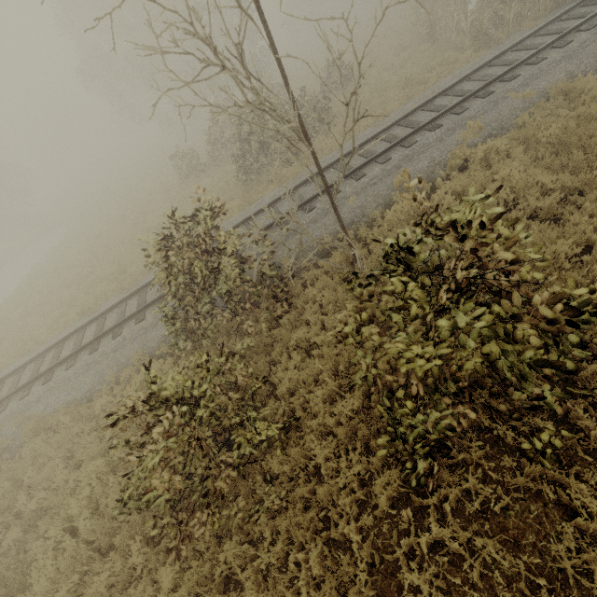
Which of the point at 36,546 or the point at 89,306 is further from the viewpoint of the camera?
the point at 89,306

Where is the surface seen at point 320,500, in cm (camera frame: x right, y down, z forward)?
(37, 342, 505)

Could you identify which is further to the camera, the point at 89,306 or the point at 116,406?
the point at 89,306

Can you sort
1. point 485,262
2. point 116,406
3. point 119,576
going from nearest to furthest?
point 485,262 → point 119,576 → point 116,406

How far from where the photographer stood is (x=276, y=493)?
16.6 ft

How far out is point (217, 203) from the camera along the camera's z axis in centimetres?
793

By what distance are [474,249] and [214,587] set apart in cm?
621

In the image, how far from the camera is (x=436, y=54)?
645 inches

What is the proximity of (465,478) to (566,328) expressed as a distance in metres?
3.11

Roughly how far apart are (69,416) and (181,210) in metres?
11.7

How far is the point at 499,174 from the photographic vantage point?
7.61m

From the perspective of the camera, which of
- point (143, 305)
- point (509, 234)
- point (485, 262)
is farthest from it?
point (143, 305)

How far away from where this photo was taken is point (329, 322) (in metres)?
7.30

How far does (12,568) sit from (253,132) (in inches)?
622

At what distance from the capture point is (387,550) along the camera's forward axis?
14.4 ft

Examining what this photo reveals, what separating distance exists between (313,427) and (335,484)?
3.34ft

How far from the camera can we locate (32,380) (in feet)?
35.3

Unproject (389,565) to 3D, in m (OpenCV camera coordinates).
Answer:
(1.30, 3.82, 4.27)

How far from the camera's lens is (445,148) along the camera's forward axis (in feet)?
31.4

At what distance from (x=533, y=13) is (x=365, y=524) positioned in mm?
20449

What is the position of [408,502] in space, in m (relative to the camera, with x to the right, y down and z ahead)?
(1.70, 3.17, 4.64)

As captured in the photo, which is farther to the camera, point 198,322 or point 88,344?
point 88,344

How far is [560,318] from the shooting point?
2430 millimetres
